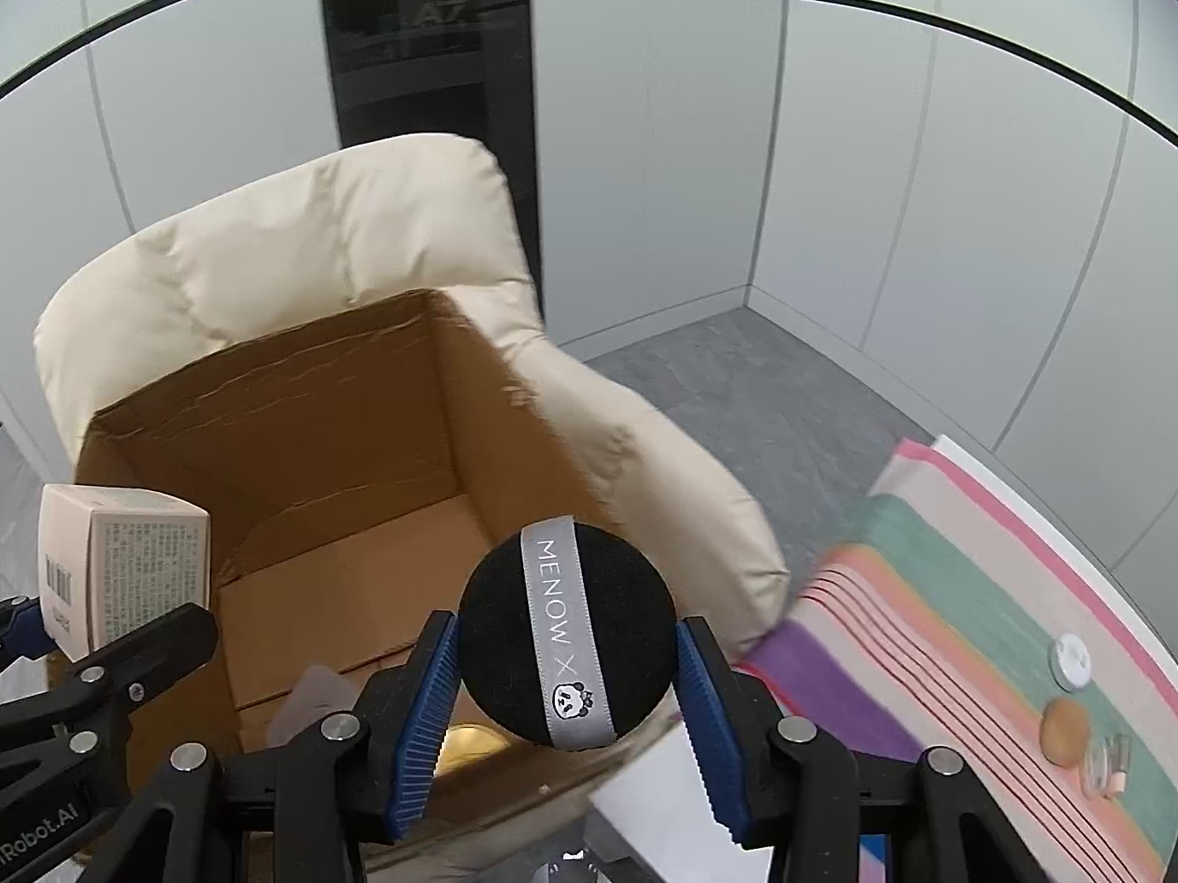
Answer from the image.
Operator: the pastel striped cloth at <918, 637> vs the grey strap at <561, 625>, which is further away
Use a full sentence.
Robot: Of the pair the pastel striped cloth at <918, 637> and the grey strap at <561, 625>, the one farther out is the pastel striped cloth.
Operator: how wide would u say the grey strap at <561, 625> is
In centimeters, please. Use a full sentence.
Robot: The true width of the grey strap at <561, 625> is 1.3cm.
